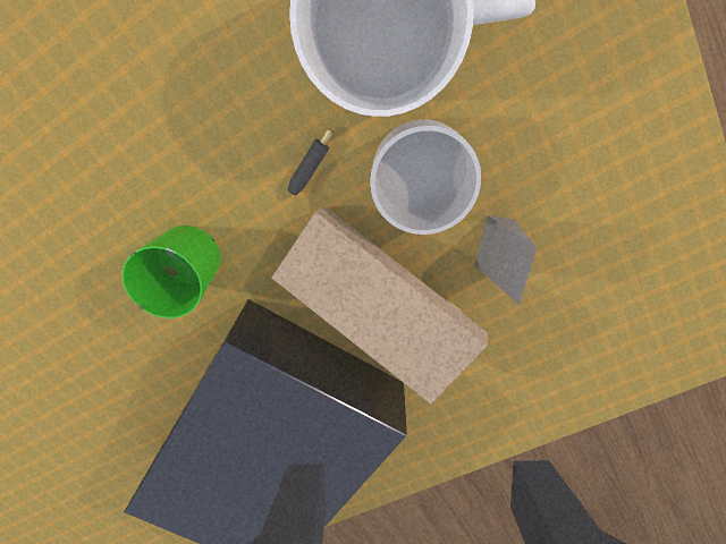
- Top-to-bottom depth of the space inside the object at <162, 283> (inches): 2 in
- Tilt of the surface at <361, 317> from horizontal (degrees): 15°
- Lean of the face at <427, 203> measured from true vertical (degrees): 90°
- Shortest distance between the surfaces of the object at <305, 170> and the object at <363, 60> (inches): 1 in
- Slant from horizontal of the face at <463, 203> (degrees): 88°
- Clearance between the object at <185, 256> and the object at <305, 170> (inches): 3 in
